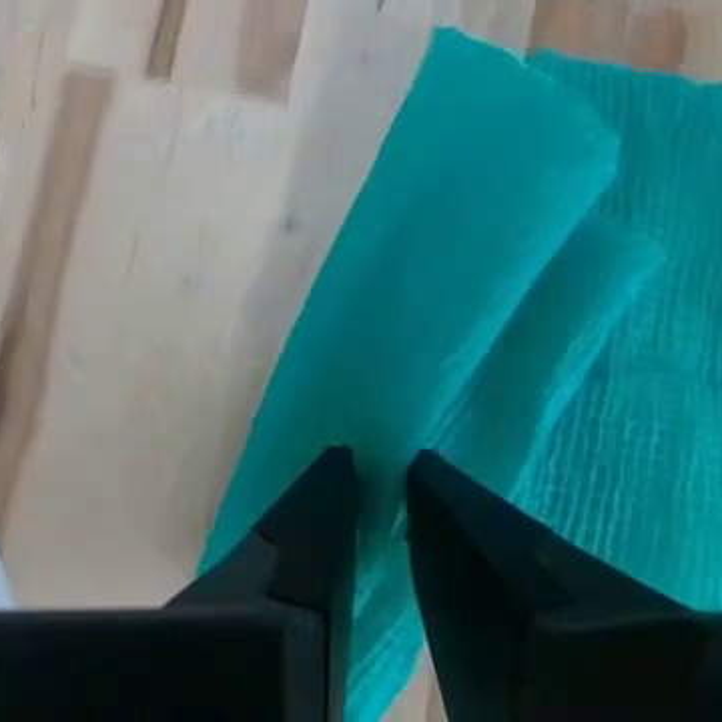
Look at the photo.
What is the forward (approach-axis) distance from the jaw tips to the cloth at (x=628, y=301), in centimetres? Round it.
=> Around 1 cm forward.
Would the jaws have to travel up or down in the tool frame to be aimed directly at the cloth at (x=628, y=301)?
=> It's up in the gripper's frame.
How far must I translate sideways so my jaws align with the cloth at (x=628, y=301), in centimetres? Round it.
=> Probably 4 cm right.
